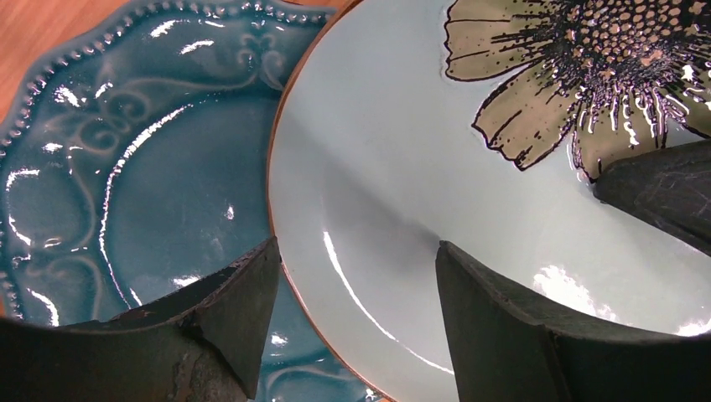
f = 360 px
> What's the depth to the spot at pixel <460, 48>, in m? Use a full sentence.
The spot at pixel <460, 48> sits 0.131m from the camera.
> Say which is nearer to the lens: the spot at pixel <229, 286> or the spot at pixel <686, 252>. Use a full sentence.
Of the spot at pixel <229, 286> and the spot at pixel <686, 252>, the lower depth value goes to the spot at pixel <229, 286>.
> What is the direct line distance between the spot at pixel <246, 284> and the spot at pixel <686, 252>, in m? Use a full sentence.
Measured point to point, the spot at pixel <246, 284> and the spot at pixel <686, 252> are 0.167m apart.
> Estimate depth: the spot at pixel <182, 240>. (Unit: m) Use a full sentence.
Looking through the camera, the spot at pixel <182, 240> is about 0.162m away.
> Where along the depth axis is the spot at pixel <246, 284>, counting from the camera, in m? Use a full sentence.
Along the camera's viewing axis, the spot at pixel <246, 284> is 0.103m out.
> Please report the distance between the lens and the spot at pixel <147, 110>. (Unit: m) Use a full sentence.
Seen from the camera, the spot at pixel <147, 110> lies at a depth of 0.140m.
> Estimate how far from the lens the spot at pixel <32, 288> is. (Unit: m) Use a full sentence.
The spot at pixel <32, 288> appears at a camera distance of 0.143m.
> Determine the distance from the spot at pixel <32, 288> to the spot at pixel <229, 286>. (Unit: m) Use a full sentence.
The estimated distance from the spot at pixel <229, 286> to the spot at pixel <32, 288> is 0.110m.
